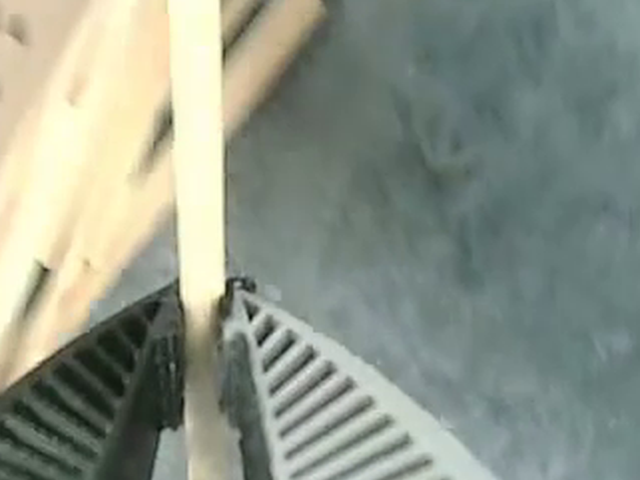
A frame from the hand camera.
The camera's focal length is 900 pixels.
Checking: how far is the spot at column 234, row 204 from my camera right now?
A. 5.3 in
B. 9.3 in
B. 9.3 in
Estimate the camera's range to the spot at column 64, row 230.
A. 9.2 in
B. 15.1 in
A. 9.2 in
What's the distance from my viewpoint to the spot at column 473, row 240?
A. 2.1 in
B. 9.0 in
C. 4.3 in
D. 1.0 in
B. 9.0 in
